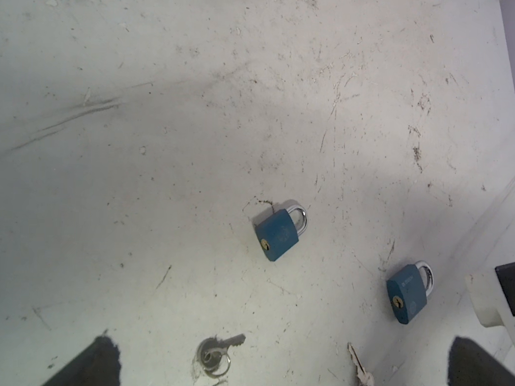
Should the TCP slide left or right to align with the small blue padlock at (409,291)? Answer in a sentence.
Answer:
With the gripper as reference, the small blue padlock at (409,291) sits to the right.
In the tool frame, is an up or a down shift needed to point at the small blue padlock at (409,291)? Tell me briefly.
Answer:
It's down.
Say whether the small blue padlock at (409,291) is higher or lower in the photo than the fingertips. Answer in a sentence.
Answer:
In the photo, the small blue padlock at (409,291) appears higher than the fingertips.
